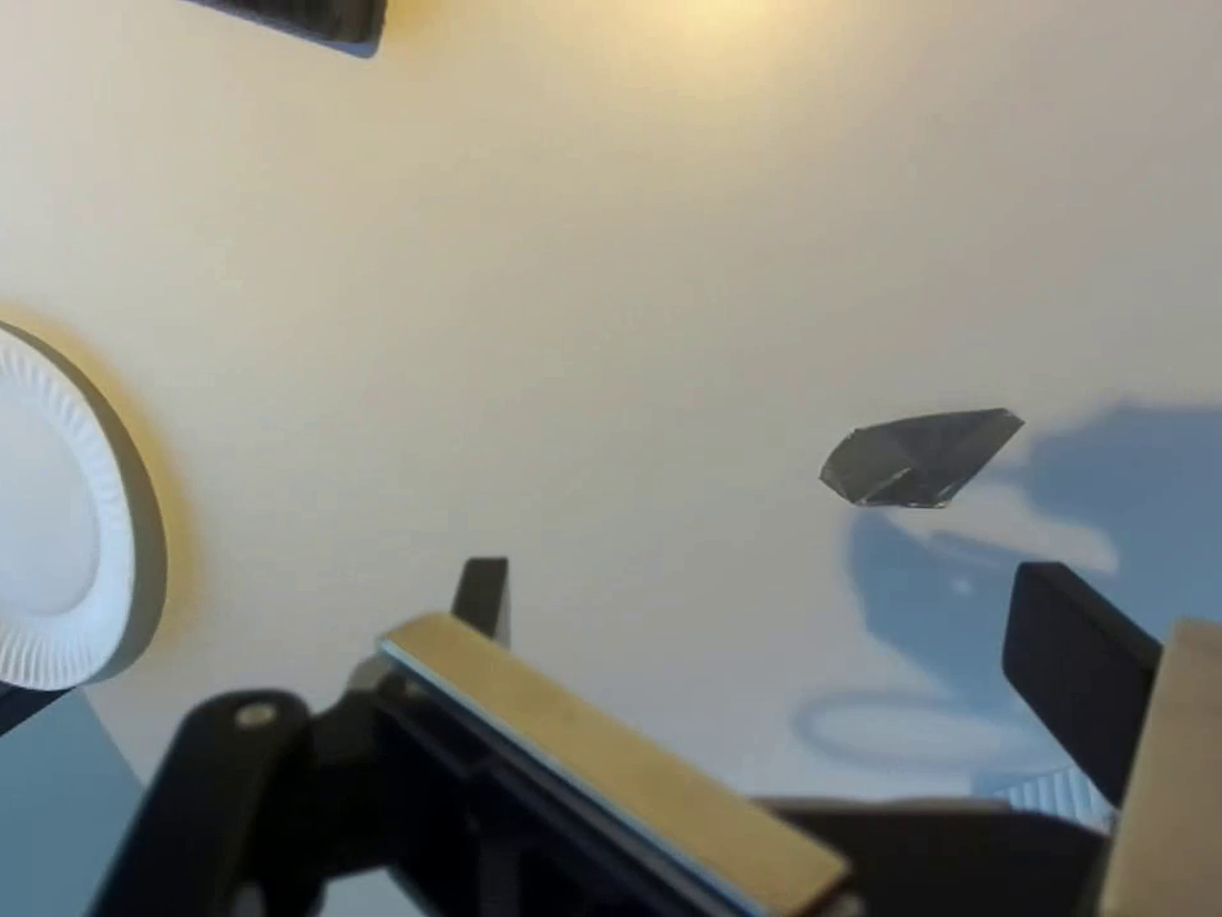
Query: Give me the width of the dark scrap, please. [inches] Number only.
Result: 1.4
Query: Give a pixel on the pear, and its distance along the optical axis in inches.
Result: not visible
